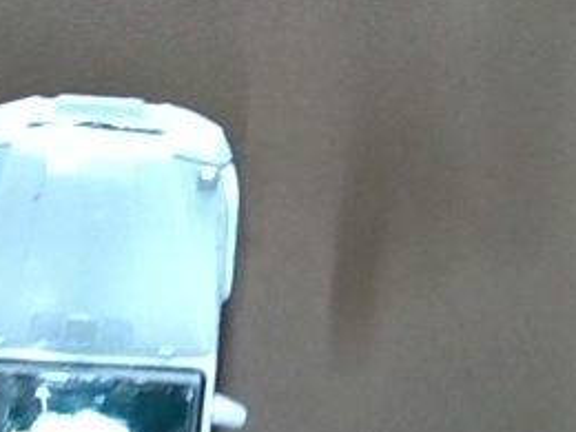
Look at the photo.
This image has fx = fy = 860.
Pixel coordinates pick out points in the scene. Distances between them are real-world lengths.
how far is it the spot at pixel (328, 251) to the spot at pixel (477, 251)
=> 3.0 centimetres
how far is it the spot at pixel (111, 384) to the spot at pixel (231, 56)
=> 6.6 centimetres
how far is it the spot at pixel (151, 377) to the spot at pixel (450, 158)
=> 7.5 centimetres
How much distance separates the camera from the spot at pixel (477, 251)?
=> 18.0 centimetres
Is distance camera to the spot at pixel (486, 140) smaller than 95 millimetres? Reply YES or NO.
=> NO
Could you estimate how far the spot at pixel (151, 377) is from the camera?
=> 13.8 centimetres
